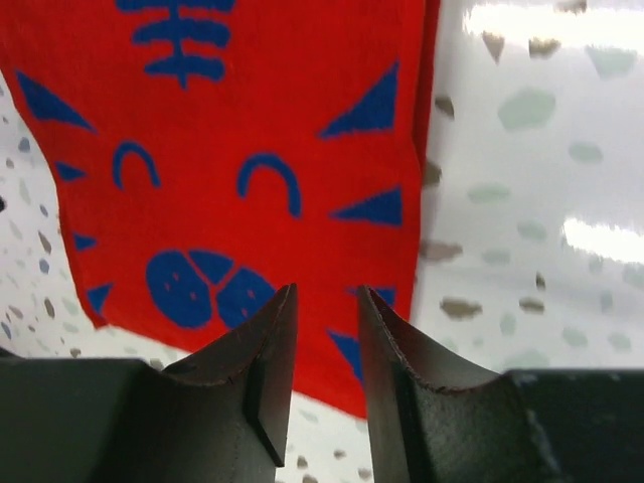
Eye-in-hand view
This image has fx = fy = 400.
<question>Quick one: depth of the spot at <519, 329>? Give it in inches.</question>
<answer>7.2 in.</answer>
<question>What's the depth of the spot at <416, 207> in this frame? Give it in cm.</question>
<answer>17.6 cm.</answer>
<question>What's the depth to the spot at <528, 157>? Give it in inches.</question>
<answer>6.1 in.</answer>
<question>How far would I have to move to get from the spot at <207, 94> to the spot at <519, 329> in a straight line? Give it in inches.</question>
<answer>7.4 in.</answer>
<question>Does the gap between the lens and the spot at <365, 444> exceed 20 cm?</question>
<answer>Yes.</answer>
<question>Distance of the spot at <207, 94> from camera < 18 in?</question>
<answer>Yes.</answer>
